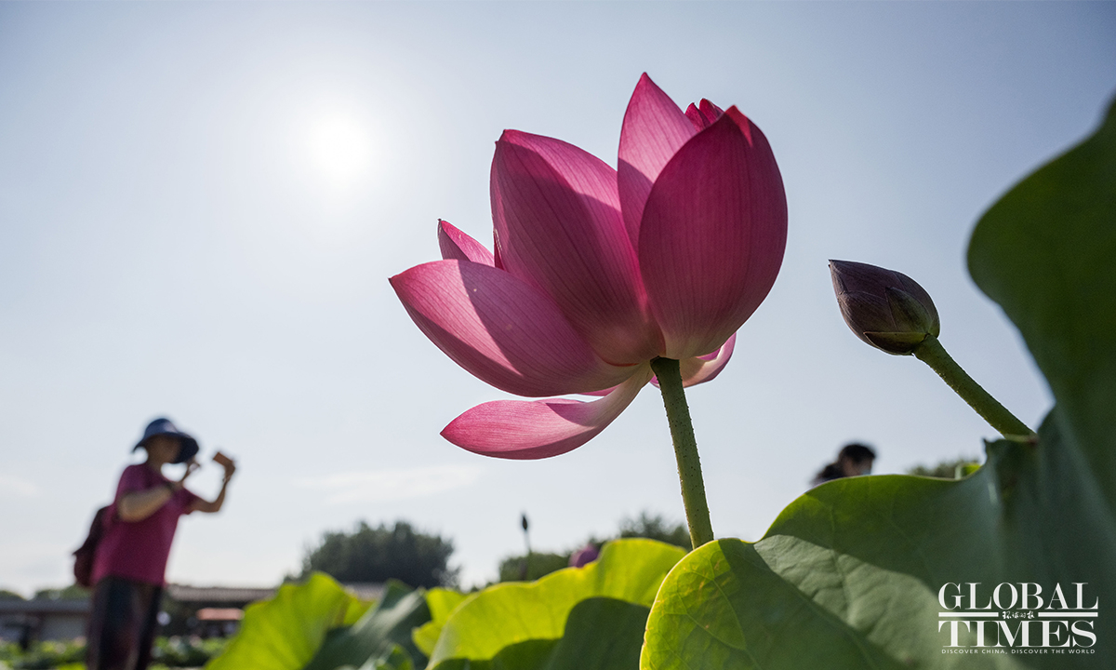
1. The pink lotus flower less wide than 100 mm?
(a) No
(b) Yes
(a) No
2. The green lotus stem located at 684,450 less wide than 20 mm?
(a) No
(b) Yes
(b) Yes
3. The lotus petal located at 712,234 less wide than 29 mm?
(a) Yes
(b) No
(b) No
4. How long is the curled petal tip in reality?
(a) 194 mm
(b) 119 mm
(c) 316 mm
(b) 119 mm
